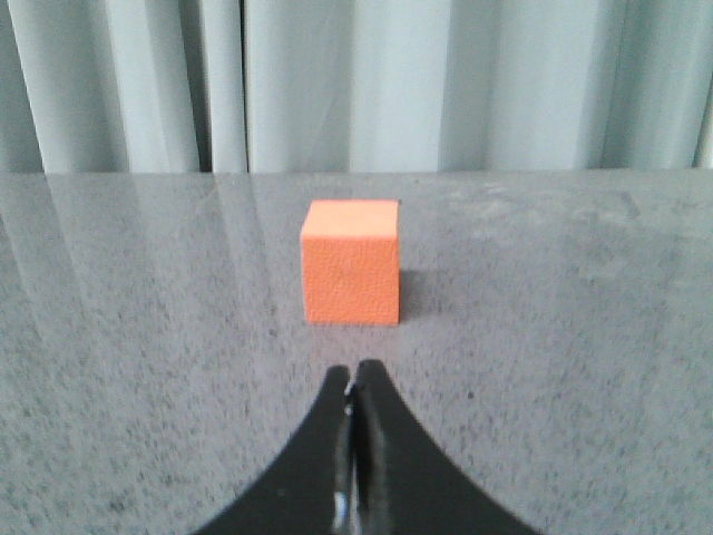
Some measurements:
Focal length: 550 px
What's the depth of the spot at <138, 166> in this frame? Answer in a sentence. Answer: From the viewpoint of this photo, the spot at <138, 166> is 27.2 inches away.
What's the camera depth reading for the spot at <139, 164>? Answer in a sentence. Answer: The estimated depth of the spot at <139, 164> from the camera is 27.2 inches.
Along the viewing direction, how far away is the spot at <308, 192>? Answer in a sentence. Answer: In this image, the depth of the spot at <308, 192> is roughly 23.6 inches.
